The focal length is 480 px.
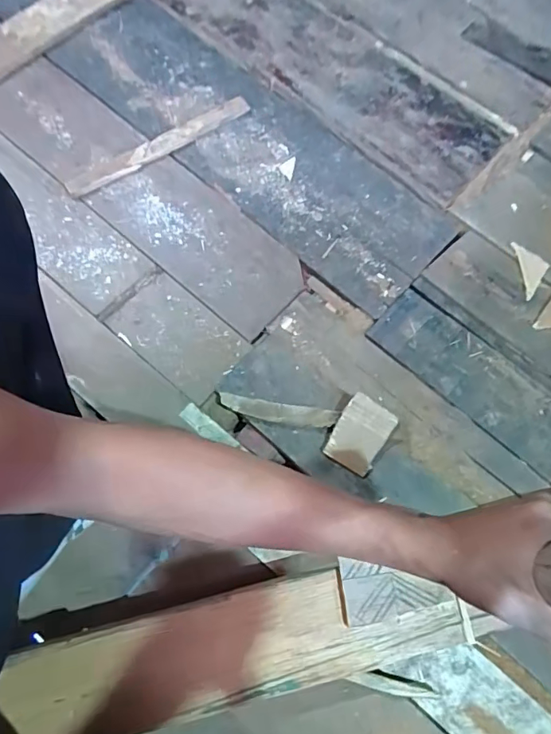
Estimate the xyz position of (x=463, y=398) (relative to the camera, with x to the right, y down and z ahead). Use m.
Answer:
(0.239, 0.041, 0.618)

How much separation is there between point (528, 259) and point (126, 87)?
0.641 meters

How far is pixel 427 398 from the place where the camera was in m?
0.610

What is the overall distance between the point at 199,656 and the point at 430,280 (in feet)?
1.752

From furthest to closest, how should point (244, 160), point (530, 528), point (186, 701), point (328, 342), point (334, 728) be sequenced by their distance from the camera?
point (244, 160) > point (328, 342) > point (334, 728) > point (186, 701) > point (530, 528)

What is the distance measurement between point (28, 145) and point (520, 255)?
0.708m

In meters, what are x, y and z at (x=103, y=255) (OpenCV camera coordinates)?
(-0.231, -0.150, 0.659)

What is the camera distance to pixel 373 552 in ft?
1.068

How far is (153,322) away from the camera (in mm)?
635

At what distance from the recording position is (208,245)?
0.673 metres

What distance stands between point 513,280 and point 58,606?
0.699m

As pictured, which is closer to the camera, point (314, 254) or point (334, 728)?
point (334, 728)

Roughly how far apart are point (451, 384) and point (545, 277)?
0.203m

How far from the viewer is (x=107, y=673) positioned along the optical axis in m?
0.439

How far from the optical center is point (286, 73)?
77.4 cm

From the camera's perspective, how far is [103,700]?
0.432 m

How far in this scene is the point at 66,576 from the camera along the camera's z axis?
533 mm

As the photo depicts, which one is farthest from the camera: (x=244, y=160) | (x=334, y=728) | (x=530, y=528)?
(x=244, y=160)

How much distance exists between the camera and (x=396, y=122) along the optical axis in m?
0.748

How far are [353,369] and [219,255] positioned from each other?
0.240 m

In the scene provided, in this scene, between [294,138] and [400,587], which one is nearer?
[400,587]

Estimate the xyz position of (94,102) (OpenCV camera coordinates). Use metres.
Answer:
(-0.272, -0.396, 0.748)
